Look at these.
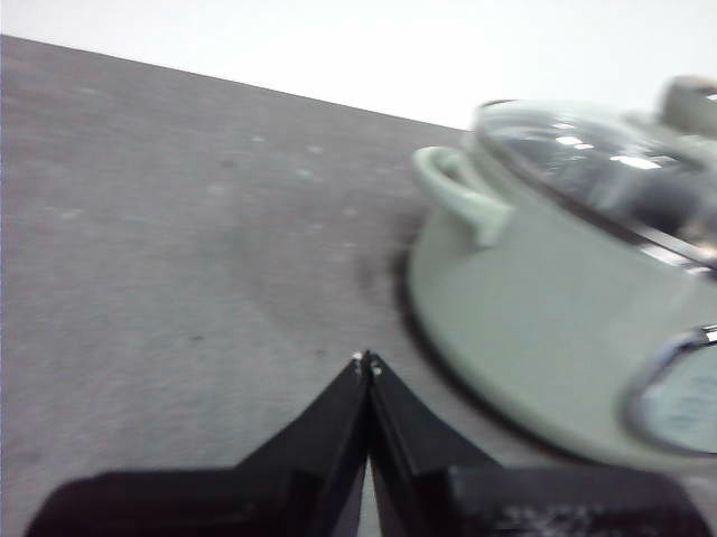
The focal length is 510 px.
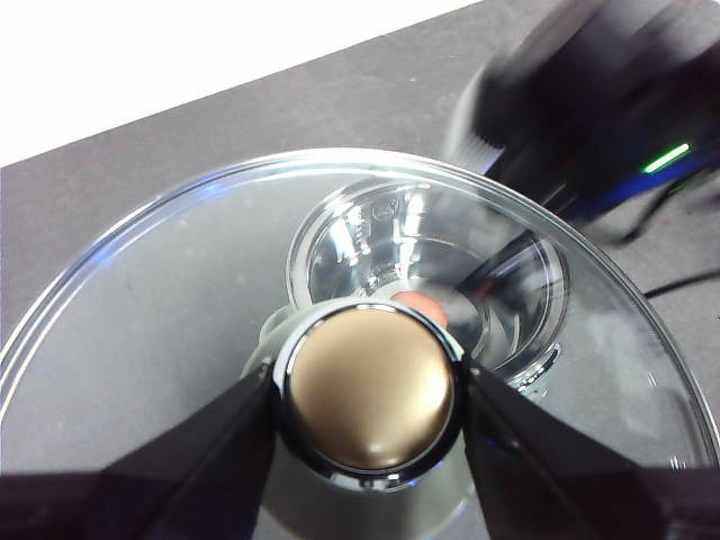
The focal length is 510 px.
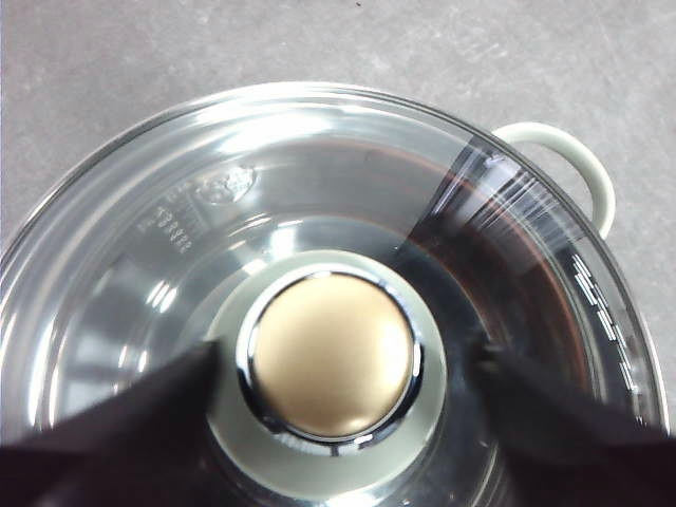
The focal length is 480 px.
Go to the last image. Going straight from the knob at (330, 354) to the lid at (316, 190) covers 111 millimetres.
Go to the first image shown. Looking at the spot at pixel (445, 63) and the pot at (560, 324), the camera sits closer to the pot at (560, 324).
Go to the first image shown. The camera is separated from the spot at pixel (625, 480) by 56 millimetres.
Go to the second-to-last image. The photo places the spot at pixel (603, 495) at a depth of 64 millimetres.
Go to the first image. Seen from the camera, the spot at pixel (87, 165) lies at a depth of 421 millimetres.
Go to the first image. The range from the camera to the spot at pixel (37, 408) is 234 millimetres.
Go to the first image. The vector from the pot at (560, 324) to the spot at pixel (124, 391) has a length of 217 millimetres.
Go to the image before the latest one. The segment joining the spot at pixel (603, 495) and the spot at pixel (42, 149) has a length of 826 millimetres.
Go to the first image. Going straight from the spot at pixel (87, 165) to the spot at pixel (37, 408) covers 253 millimetres.
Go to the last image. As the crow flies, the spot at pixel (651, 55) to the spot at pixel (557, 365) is 340 millimetres.
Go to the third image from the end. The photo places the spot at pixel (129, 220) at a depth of 371 millimetres.
